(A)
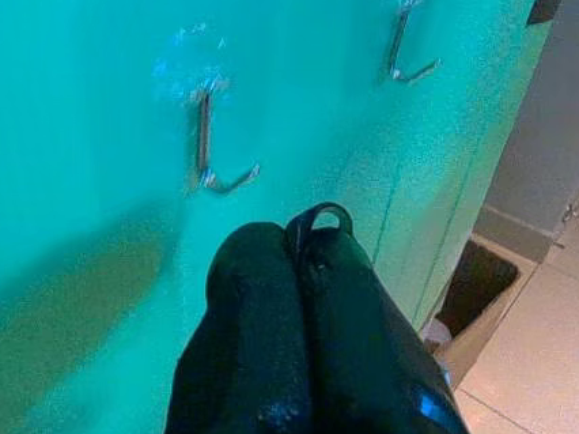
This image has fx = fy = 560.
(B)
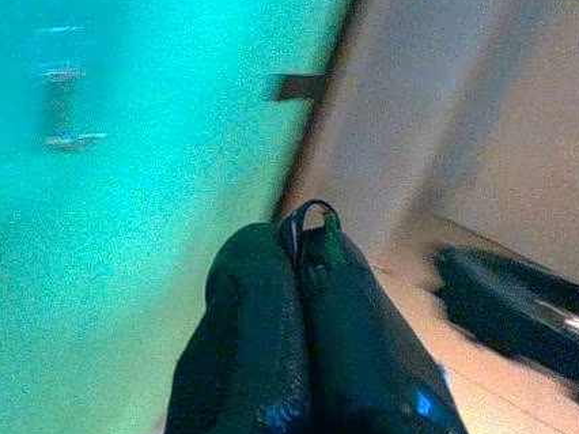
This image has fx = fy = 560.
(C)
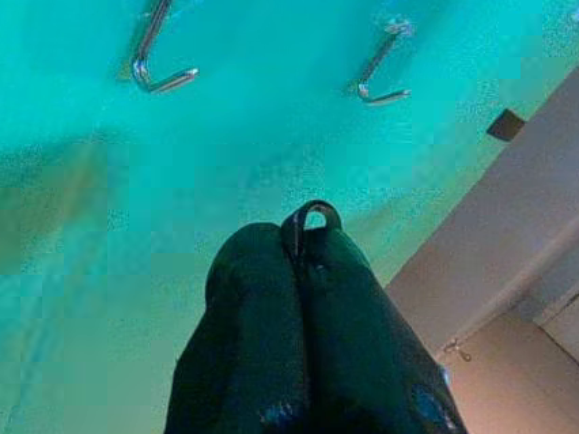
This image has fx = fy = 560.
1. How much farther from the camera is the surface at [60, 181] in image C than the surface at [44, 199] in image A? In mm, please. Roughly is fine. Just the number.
35
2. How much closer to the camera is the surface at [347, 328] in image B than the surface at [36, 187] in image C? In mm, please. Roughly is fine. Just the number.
59
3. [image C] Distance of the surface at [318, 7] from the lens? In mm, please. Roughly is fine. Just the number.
153
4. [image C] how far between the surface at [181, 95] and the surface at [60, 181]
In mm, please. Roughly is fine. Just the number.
37
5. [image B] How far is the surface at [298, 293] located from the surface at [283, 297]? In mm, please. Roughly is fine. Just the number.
5
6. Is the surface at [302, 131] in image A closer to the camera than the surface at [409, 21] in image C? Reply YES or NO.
YES.
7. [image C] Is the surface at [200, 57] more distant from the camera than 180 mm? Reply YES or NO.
NO.
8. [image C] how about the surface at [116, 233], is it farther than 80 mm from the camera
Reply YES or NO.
YES.
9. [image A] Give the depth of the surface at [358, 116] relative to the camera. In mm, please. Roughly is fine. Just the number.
189
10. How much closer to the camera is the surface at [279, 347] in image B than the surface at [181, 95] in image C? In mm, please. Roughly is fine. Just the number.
75
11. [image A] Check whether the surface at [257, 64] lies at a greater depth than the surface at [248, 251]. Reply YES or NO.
YES.
